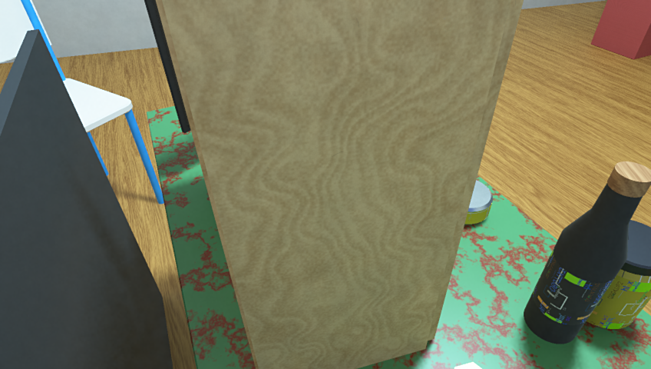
In terms of distance from the camera, does the bottle at (586, 258) exceed the spot at (473, 59)? Return a boolean.

True

What's the camera's distance to the spot at (288, 354)? A rough figure will do.

The spot at (288, 354) sits about 40 cm away.

is the spot at (546, 109) more distant from the lens than the spot at (284, 324)
Return a boolean.

True

Could you check if the spot at (543, 306) is closer to the camera than 80 cm? Return a boolean.

True

Which object, the spot at (402, 303) or the spot at (232, 184), has more distance to the camera?

The spot at (402, 303), by depth.

